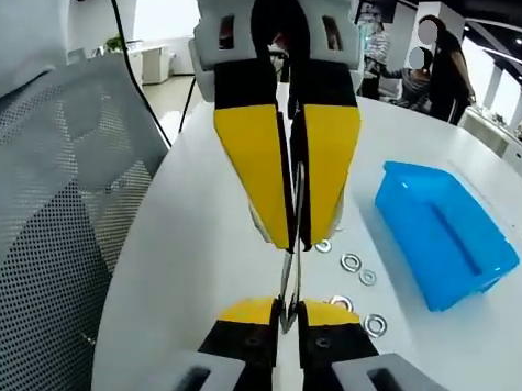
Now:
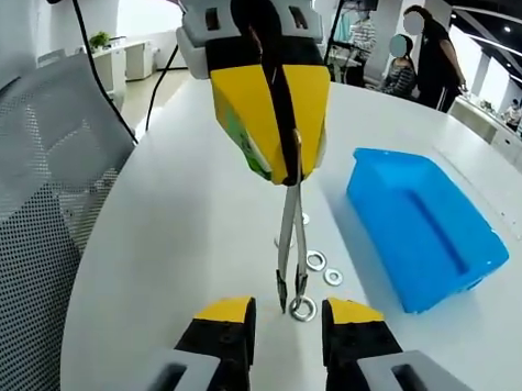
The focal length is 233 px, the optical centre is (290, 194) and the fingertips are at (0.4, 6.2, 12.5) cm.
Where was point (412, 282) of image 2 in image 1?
[435, 284]
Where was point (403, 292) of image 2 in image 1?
[428, 292]
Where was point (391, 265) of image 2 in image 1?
[417, 267]
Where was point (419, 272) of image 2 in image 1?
[443, 273]
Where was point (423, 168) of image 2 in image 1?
[443, 181]
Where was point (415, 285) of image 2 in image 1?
[438, 286]
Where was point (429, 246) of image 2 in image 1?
[447, 253]
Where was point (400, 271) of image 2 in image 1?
[426, 273]
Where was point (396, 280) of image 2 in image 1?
[421, 281]
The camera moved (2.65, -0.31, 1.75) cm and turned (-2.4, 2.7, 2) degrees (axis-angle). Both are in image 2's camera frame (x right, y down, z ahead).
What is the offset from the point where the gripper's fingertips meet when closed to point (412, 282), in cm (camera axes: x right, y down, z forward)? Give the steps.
In image 1: (435, 284)
Lens distortion: too large to triangulate
Depth ≈ 14.6 cm
Right of the camera ≈ 9.0 cm
Down from the camera ≈ 6.5 cm
From the fingertips = (right, down, depth) − fingertips = (9.0, 6.5, 14.6) − (0.4, 6.2, 12.5) = (8.6, 0.3, 2.1) cm
Would the fingertips close on that exact spot? no
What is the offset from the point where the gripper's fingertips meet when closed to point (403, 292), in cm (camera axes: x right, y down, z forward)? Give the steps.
In image 1: (428, 292)
Lens distortion: too large to triangulate
Depth ≈ 15.4 cm
Right of the camera ≈ 8.8 cm
Down from the camera ≈ 7.6 cm
From the fingertips = (right, down, depth) − fingertips = (8.8, 7.6, 15.4) − (0.4, 6.2, 12.5) = (8.4, 1.4, 2.9) cm
Would the fingertips close on that exact spot? no
